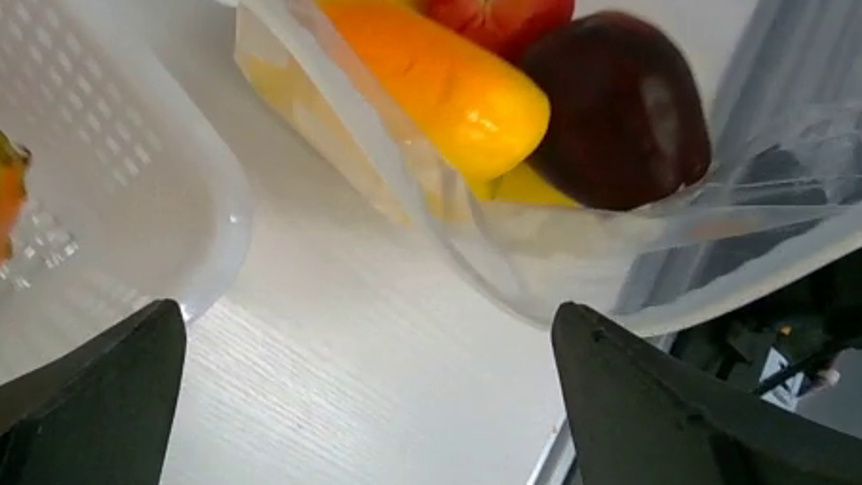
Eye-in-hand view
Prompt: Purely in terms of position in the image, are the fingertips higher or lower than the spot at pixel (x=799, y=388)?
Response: higher

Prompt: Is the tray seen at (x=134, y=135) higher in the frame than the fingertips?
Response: yes

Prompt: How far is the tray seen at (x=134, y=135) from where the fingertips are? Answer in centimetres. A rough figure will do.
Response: 15

